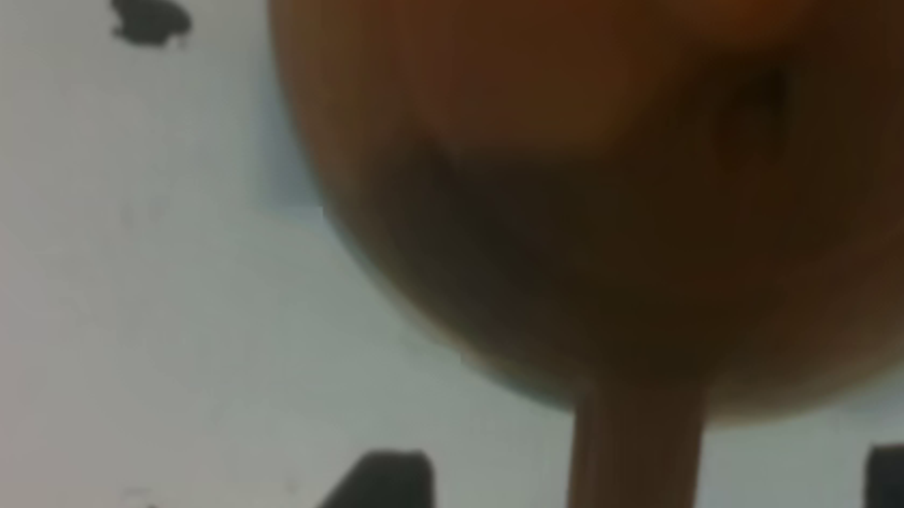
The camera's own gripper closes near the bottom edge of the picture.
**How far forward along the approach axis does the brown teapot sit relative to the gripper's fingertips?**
14 millimeters

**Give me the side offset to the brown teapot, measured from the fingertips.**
right by 9 millimeters

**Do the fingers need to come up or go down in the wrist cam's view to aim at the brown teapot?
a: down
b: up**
b

